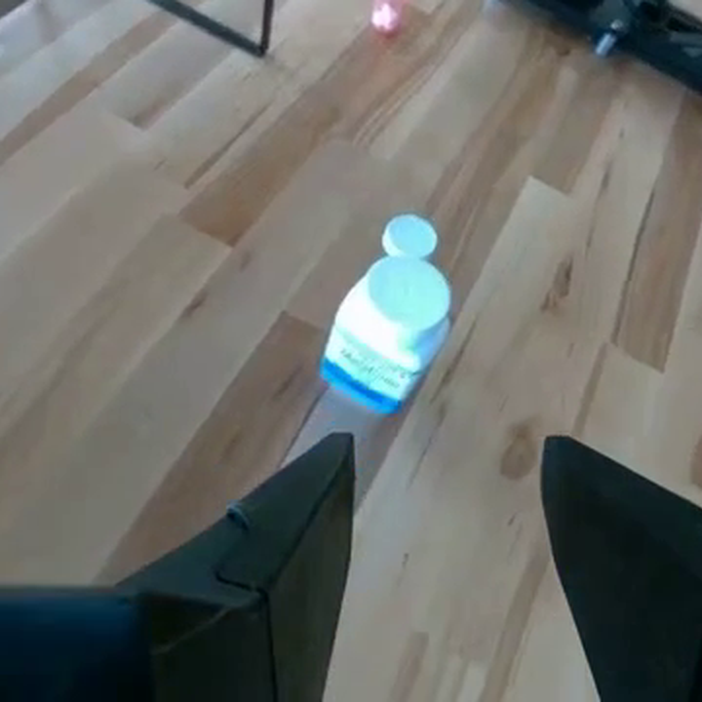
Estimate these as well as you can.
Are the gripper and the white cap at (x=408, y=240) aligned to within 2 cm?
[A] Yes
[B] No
[A]

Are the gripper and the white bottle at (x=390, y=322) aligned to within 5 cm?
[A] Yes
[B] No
[A]

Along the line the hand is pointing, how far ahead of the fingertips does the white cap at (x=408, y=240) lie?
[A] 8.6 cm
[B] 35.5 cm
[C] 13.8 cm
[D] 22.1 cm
[D]

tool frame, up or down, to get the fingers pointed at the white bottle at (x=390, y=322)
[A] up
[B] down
[B]

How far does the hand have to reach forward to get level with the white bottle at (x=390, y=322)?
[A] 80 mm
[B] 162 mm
[B]

